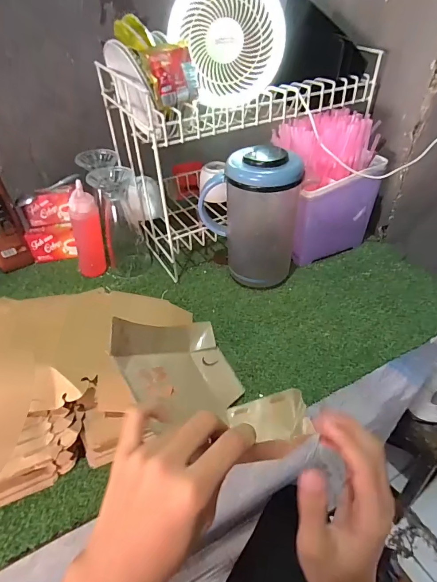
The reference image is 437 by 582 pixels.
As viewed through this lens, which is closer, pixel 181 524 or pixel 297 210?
pixel 181 524

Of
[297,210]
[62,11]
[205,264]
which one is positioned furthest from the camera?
[62,11]

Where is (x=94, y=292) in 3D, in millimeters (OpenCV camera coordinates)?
(-180, 2, 504)

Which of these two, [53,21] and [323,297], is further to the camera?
[53,21]

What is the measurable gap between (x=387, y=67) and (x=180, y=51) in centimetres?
39.6

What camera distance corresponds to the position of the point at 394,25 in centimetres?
59.9

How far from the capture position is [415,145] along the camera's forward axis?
0.628m

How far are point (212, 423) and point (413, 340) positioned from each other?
1.367 ft

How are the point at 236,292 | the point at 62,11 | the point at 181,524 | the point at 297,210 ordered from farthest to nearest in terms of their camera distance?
the point at 62,11, the point at 236,292, the point at 297,210, the point at 181,524

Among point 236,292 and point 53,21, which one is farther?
point 53,21

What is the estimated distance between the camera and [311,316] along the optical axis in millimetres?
582

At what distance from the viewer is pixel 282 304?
607 mm

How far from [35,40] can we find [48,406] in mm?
1664

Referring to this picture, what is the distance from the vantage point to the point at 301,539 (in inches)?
10.17

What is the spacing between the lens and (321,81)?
1.901 ft

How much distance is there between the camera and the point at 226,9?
543mm

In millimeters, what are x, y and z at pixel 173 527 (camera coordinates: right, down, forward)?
(-28, 147, 217)

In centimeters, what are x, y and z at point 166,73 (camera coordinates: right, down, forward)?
(-7.0, -29.7, 47.4)

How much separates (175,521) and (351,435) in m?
0.137

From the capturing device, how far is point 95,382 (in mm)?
399

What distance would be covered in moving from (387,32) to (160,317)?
63.4 centimetres

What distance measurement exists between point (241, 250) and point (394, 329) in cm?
27.9

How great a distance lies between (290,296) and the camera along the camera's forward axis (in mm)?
622
